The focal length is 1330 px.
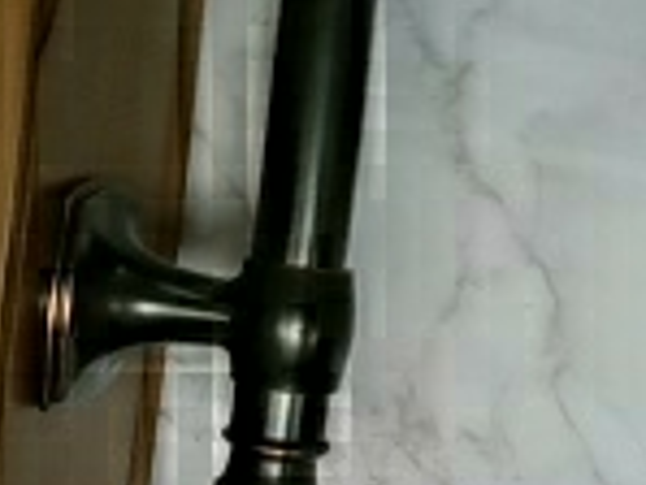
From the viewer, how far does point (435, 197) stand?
0.367 metres

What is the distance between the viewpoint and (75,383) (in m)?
0.291

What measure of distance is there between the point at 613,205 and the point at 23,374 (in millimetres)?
167

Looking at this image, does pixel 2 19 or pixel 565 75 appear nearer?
pixel 2 19

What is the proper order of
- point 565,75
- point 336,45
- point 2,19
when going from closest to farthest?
point 2,19
point 336,45
point 565,75

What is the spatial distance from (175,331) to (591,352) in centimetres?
12.5

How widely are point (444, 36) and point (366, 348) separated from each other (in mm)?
89

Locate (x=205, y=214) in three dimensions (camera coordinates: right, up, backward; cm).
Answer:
(-3.3, 0.8, -37.6)

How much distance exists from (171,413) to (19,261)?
0.129m

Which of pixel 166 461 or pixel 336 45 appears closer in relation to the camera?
pixel 336 45

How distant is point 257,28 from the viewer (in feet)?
1.220

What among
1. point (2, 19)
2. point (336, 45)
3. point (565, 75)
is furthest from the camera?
point (565, 75)

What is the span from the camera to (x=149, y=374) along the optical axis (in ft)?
1.194

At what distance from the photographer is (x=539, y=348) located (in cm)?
36.4

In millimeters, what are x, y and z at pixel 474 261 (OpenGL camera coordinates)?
(41, -5, -366)

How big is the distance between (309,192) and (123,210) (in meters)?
0.045

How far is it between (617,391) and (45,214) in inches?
6.61

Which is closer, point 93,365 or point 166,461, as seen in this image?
point 93,365

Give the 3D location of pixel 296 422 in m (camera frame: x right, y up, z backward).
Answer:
(-0.006, -0.039, -0.290)

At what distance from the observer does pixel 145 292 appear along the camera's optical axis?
0.956 ft

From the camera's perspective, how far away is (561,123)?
361 mm

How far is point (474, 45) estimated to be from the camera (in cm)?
36.4

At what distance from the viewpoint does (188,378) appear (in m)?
0.379
